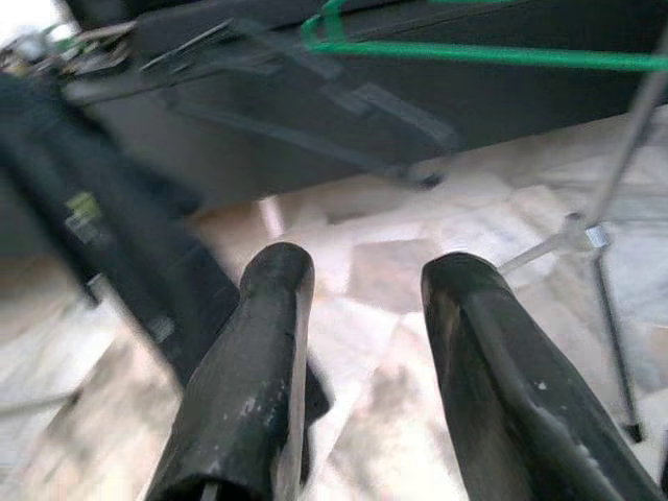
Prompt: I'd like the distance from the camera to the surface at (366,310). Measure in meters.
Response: 0.996 meters

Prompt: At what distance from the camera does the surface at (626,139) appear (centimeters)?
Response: 56.4 centimeters

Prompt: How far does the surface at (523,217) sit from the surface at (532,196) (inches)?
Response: 3.7 inches

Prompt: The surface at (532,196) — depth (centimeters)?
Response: 117.1 centimeters

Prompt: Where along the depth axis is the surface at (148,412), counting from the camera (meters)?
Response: 0.906 meters

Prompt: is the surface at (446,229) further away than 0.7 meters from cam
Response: Yes

